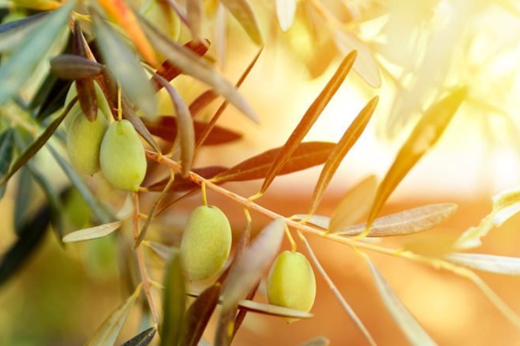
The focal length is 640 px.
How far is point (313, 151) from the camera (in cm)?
23.2
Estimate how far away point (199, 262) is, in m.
0.20
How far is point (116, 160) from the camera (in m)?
0.20
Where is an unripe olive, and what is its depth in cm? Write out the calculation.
Location: (205, 243)
Opposite edges: (199, 279), (212, 206)
Size in pixels = √((212 - 199)² + (279 - 206)²) = 74 px
Real size ≈ 2.4 cm
Distance from the camera = focal length · real size / size in pixels = 640 · 2.4 / 74 = 20.8 cm
